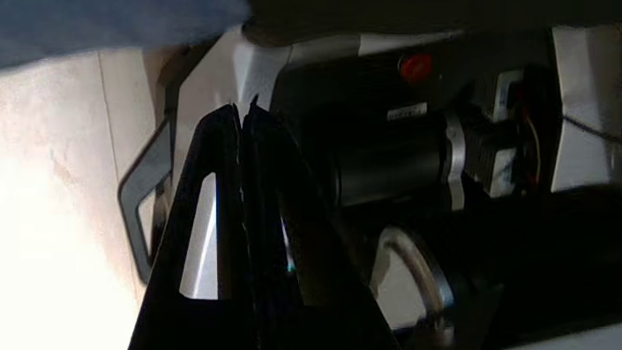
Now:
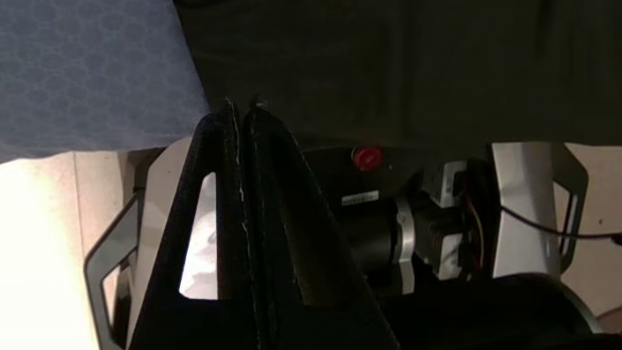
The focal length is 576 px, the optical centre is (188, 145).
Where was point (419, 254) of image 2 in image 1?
[469, 171]
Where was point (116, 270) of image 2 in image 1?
[152, 196]
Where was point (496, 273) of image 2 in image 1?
[554, 188]
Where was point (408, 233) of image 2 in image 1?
[458, 149]
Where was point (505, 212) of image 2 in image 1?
[566, 121]
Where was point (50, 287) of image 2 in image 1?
[87, 218]
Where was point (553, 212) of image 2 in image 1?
[620, 120]
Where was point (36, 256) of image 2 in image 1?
[71, 187]
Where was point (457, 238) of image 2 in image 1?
[511, 153]
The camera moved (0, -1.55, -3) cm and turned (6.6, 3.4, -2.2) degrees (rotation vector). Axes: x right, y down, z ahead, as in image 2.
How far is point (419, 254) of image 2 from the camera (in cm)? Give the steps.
Match in image 1: (469, 171)
Lens distortion: small
Without the rotation = (469, 171) rotated by (-6.6, -3.4, 2.2) degrees = (429, 247)
Disparity in x = 429 - 419 = 10 px
Pixels from centre = 429 - 188 = 241 px
Depth = (focal length × move right - pixels from centre × move ahead) / disparity = (576 × 0 - 241 × (-3)) / 10 = (0 - (-723)) / 10 = 723 / 10 = 72.3 cm
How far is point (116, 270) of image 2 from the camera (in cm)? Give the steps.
Match in image 1: (152, 196)
Lens distortion: small
Without the rotation = (152, 196) rotated by (-6.6, -3.4, 2.2) degrees = (113, 262)
Disparity in y = 262 - 270 = -8 px, too small to triangulate
Depth by eye ≈ 62.8 cm
